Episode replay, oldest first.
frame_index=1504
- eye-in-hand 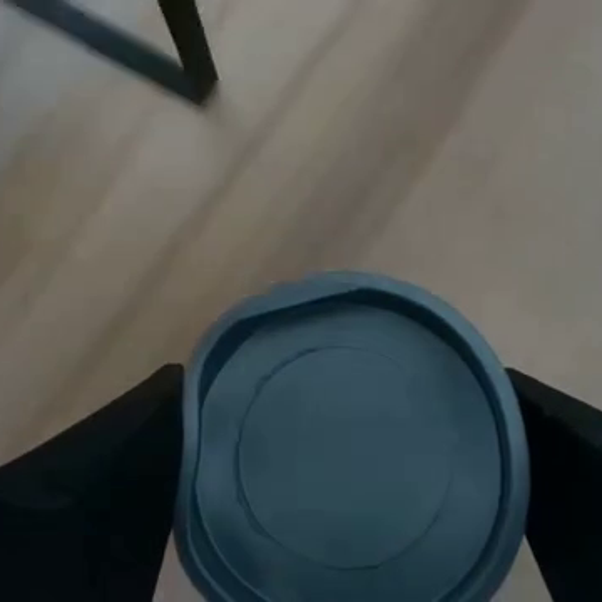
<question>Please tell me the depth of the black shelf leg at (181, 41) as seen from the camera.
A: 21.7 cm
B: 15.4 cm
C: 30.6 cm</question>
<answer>B</answer>
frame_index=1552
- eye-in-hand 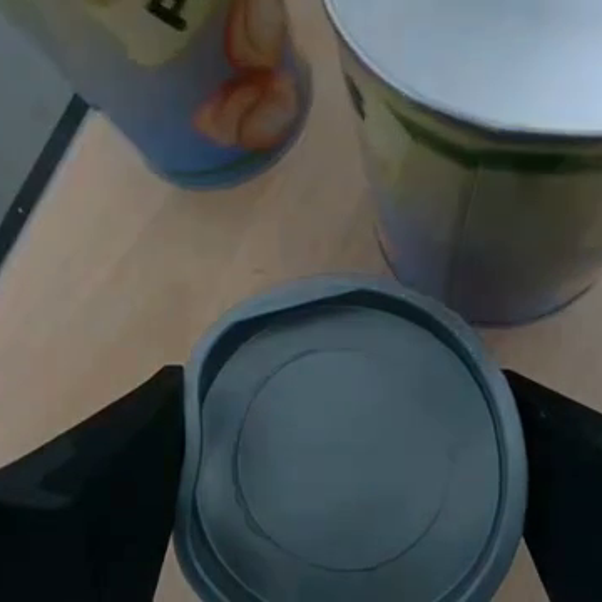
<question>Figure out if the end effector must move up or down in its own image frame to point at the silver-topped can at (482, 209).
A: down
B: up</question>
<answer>B</answer>
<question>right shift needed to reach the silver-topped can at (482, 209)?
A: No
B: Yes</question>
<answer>B</answer>
